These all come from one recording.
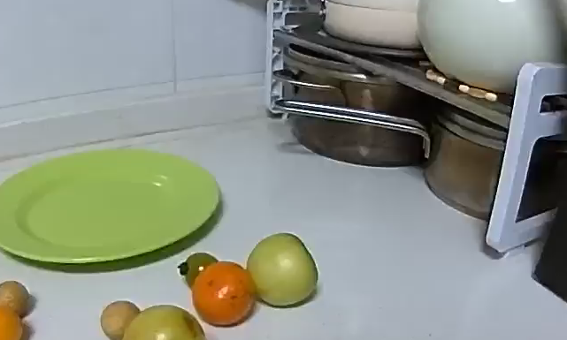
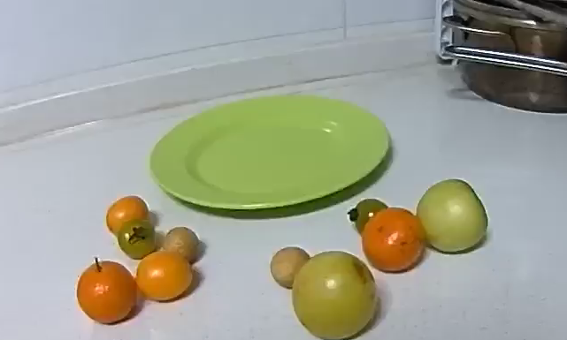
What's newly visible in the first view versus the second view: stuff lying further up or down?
up
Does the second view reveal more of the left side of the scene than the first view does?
yes
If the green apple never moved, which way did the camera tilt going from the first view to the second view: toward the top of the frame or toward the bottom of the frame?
toward the bottom of the frame
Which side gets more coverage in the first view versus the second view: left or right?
right
